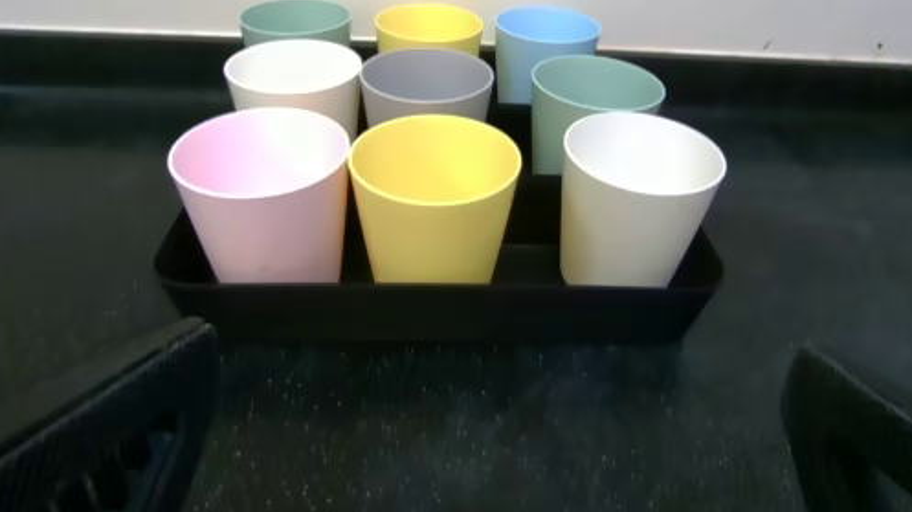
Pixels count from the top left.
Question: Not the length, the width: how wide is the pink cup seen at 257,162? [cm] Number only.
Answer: 6.5

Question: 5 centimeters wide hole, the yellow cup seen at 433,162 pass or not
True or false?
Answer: false

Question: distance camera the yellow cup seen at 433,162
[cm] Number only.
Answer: 29.2

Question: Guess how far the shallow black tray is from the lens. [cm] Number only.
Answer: 26.9

